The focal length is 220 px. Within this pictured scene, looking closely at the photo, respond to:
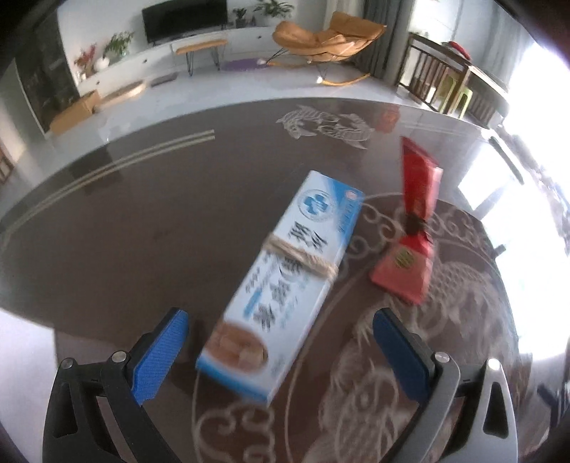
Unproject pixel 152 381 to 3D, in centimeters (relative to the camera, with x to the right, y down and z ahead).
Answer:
(-5.0, 5.3, 6.4)

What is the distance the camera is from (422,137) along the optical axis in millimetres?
237

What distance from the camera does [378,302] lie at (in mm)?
134

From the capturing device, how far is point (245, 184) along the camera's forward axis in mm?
174

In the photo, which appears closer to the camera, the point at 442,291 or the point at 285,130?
the point at 442,291

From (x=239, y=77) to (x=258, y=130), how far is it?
6.050 feet

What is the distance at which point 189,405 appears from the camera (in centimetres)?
9.9

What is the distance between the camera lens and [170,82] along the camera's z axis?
4.927ft

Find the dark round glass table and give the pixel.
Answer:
[143, 221]

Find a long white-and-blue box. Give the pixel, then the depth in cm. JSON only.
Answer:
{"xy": [281, 281], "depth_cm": 11.4}

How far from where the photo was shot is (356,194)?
14.3cm

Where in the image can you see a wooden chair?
(438, 78)

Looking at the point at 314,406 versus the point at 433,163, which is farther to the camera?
the point at 433,163

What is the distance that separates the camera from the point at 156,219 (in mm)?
156

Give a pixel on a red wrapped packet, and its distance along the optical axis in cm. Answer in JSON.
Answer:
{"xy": [415, 228], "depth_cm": 13.1}

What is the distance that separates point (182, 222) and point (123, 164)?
13.2 cm

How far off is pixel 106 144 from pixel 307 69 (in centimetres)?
211.8

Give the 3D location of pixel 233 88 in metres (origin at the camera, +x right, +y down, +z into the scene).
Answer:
(-0.350, -1.212, 1.334)

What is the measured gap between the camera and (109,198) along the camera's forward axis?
0.167m

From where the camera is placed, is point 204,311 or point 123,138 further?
point 123,138

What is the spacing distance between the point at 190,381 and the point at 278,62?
2322 mm
